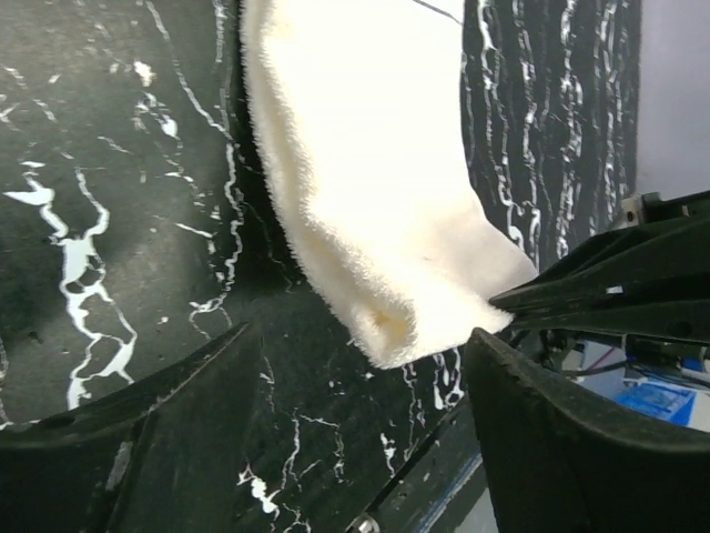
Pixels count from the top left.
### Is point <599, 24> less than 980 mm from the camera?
yes

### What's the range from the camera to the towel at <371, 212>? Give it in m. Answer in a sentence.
The distance from the camera to the towel at <371, 212> is 0.25 m.

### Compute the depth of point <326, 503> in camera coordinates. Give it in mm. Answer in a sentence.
The range from the camera to point <326, 503> is 310 mm.

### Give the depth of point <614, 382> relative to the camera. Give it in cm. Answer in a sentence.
Relative to the camera, point <614, 382> sits at a depth of 79 cm.

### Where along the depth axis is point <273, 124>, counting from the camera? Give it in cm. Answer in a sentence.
The distance from the camera to point <273, 124> is 22 cm.

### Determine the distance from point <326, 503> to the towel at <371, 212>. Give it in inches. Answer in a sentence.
The 3D distance between point <326, 503> and the towel at <371, 212> comes to 8 in.

